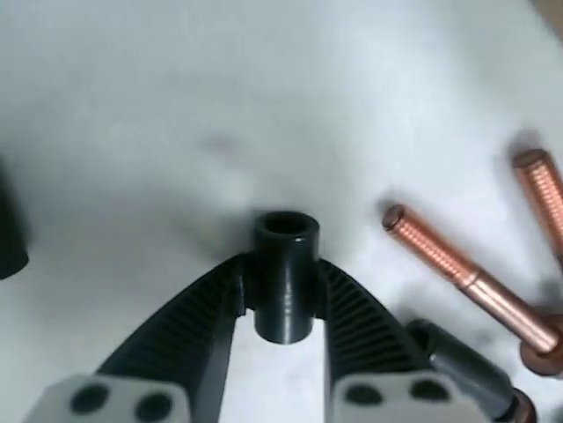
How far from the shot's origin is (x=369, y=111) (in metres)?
0.10

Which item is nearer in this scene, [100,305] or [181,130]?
[181,130]

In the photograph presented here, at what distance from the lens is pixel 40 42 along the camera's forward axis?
3.62 inches

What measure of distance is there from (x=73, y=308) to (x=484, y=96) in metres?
0.13

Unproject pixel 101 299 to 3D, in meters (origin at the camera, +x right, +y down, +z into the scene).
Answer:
(-0.058, 0.027, 0.122)

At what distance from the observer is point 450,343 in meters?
0.12

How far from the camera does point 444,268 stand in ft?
0.38

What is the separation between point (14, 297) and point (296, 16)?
0.378 feet

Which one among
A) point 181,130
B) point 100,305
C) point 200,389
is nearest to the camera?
point 200,389

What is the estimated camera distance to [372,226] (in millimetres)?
116

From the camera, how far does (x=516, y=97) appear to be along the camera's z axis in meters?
0.10

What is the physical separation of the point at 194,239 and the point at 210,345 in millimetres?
34

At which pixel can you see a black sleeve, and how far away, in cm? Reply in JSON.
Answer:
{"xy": [285, 242], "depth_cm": 11.2}

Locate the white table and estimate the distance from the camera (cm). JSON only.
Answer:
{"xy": [133, 105], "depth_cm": 9.8}

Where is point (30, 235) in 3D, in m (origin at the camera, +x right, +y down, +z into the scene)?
(-0.074, 0.007, 0.113)

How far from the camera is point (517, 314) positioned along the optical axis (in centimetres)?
11.9

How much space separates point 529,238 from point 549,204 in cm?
1.3

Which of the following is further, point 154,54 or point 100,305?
point 100,305

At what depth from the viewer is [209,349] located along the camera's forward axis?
3.57 inches
